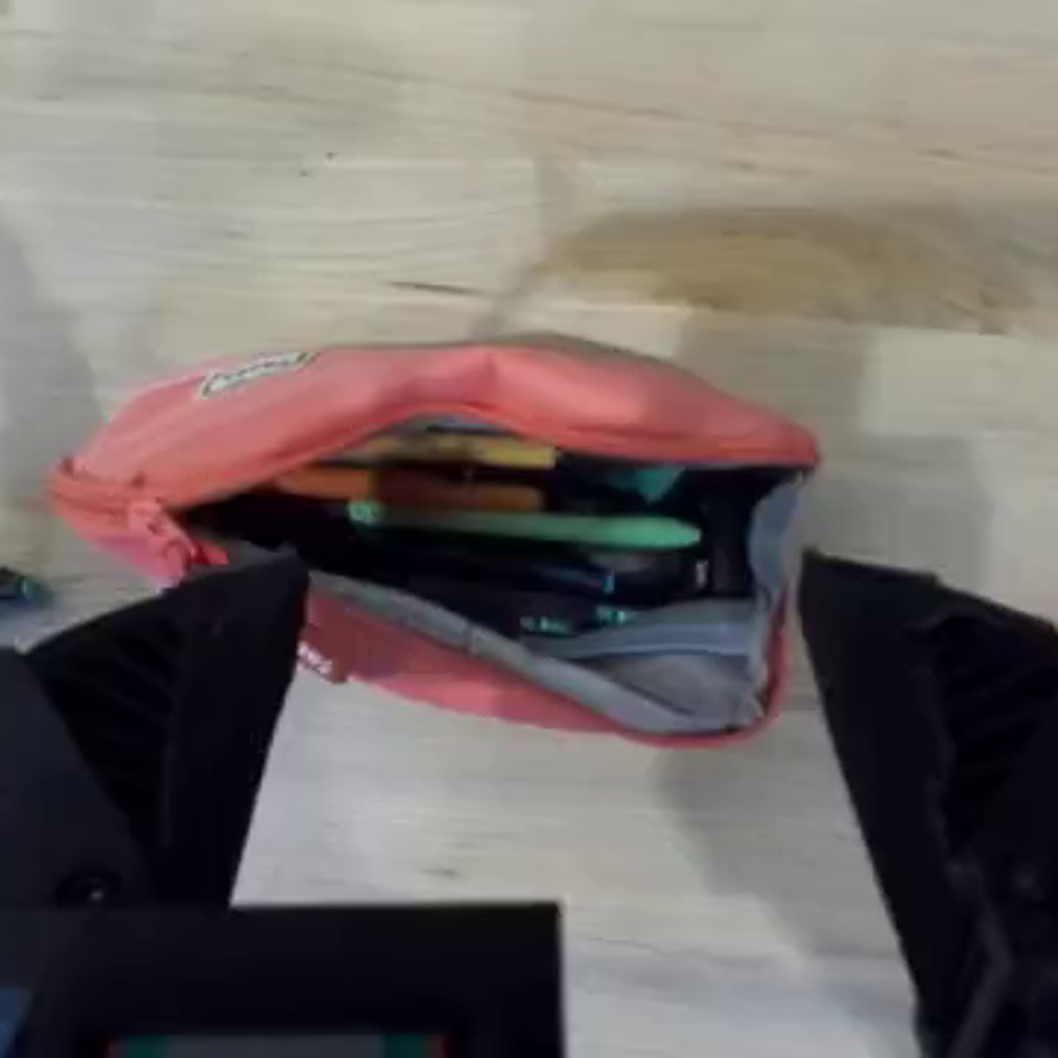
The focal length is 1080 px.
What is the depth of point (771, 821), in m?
0.385
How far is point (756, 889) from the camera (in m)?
0.388
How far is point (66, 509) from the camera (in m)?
0.301
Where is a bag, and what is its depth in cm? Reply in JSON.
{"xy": [595, 621], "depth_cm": 34.4}
